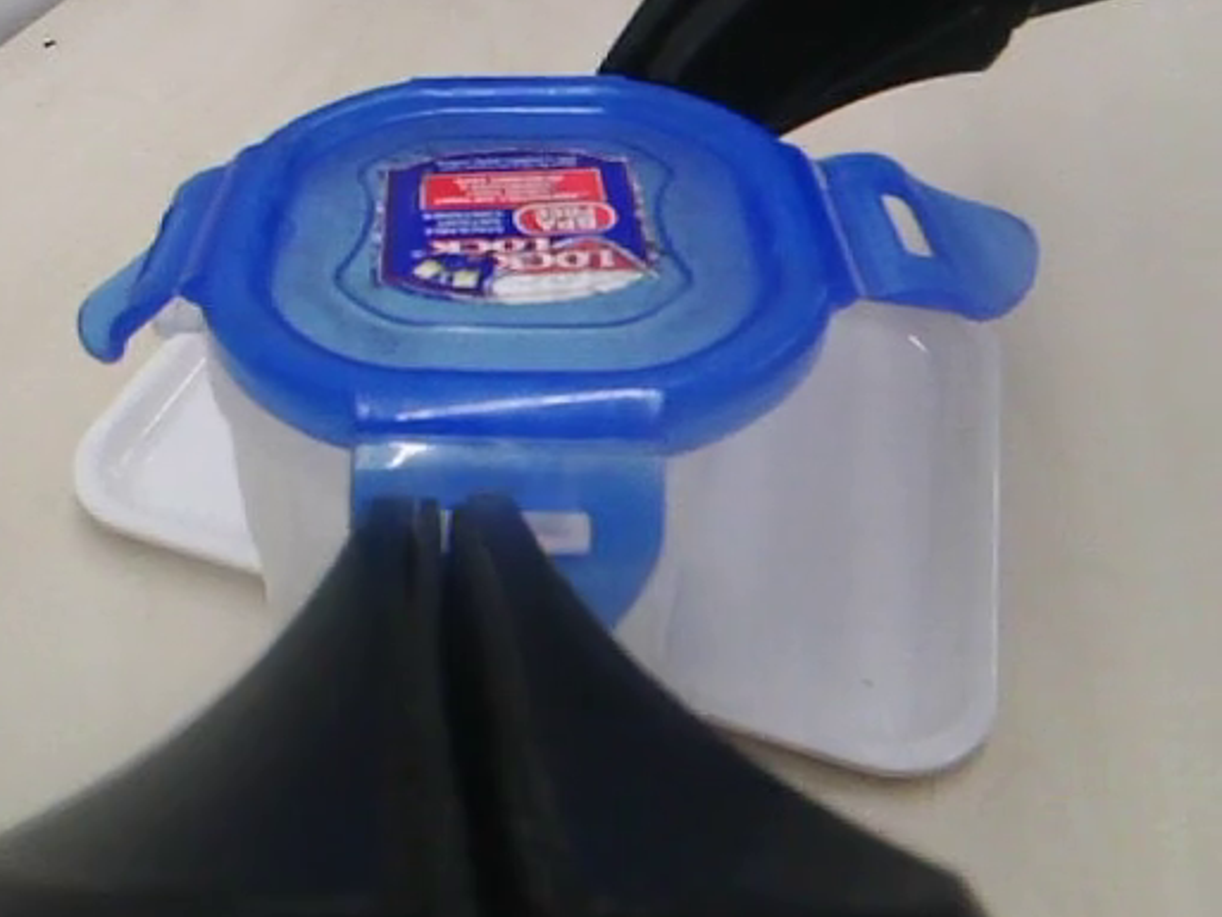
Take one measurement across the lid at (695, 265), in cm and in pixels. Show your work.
True size ≈ 11.9 cm
Opposite edges: (145, 253), (1033, 273)
Size in the image = √((1033 − 145)² + (273 − 253)²) = 888 px
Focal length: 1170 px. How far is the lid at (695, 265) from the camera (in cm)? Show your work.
Depth = focal length × true size / size in the image = 1170 × 11.9 / 888 = 15.7 cm
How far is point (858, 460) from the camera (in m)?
0.359
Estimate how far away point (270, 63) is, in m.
0.564
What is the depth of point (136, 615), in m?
0.320
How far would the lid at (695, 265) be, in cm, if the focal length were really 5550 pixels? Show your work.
Depth = focal length × true size / size in the image = 5550 × 11.9 / 888 = 74.4 cm
